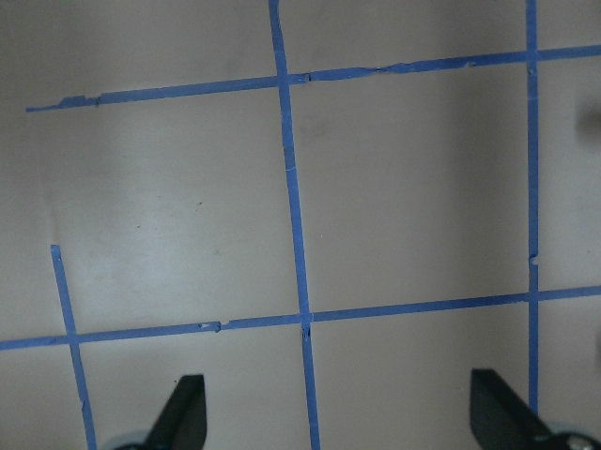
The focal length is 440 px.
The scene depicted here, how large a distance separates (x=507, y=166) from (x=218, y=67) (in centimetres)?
29.7

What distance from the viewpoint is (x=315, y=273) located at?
0.449 meters

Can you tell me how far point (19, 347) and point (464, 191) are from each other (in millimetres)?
491

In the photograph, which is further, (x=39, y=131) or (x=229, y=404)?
(x=229, y=404)

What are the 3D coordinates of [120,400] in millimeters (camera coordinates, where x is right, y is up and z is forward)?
(-197, -191, 472)

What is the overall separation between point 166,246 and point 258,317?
0.392ft

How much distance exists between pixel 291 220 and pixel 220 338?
0.147m

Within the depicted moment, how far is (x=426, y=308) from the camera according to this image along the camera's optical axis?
455 mm

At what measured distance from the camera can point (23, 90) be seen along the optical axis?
1.368 ft

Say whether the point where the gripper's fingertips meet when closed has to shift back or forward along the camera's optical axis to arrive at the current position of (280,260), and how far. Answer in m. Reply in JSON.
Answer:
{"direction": "forward", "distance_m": 0.286}

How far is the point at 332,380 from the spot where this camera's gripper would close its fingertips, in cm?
32.8

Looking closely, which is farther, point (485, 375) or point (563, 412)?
point (563, 412)

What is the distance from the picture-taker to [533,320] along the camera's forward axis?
458 mm

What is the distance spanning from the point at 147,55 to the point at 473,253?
37.4 cm

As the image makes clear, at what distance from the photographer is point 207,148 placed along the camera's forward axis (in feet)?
1.400

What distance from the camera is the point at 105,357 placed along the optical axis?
46.4 cm

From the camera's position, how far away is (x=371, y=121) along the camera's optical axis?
16.65 inches

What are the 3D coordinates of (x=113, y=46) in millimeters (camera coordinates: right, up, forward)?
(-178, 169, 411)

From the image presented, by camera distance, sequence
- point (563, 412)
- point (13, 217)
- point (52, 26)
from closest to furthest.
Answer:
point (52, 26)
point (13, 217)
point (563, 412)

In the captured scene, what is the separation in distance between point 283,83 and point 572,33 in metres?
0.277

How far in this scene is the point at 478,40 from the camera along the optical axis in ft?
1.345

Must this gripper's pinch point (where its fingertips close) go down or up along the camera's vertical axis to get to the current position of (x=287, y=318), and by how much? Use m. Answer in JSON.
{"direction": "down", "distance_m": 0.040}

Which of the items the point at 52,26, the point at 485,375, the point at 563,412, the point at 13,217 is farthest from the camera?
the point at 563,412

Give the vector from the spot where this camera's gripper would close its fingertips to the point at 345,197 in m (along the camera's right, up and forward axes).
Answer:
(0.031, 0.085, 0.275)

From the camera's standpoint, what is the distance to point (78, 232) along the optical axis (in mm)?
441

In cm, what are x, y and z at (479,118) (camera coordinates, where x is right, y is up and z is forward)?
(17.1, 10.3, 42.2)

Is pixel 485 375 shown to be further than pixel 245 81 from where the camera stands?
No
